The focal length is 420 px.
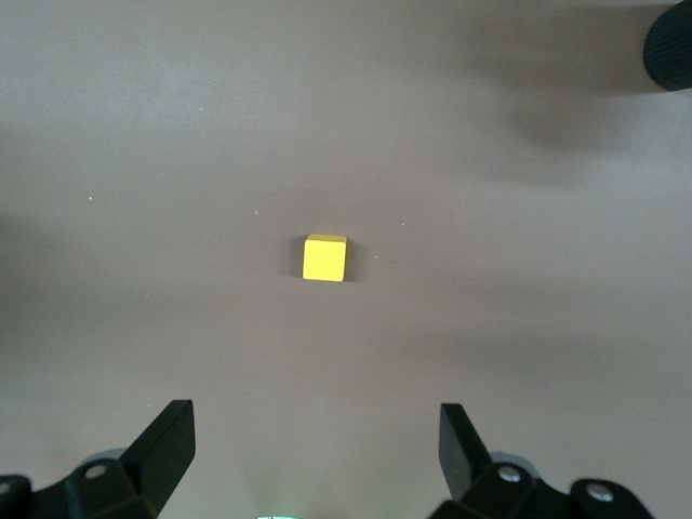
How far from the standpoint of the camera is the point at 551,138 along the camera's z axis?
20.48 inches

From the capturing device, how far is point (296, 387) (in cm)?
60.6

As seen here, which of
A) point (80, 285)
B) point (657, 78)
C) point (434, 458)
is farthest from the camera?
point (434, 458)

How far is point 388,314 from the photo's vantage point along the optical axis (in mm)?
578

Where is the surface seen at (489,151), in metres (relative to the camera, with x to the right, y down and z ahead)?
(0.177, -0.138, 0.526)

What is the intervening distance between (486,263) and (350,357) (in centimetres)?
22.7

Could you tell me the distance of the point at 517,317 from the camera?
0.574m

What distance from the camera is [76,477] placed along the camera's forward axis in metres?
0.111

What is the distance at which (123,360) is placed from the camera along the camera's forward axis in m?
0.603

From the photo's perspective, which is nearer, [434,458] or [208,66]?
[208,66]

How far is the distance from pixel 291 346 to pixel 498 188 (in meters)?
0.352

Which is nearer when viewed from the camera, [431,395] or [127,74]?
[127,74]

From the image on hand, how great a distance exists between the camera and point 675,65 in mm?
452

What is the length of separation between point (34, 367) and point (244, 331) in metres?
0.322

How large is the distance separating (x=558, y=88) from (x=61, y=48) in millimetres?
612

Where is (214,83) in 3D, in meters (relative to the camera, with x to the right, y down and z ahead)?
(-0.166, -0.220, 0.515)

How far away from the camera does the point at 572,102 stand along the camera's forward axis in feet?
1.674
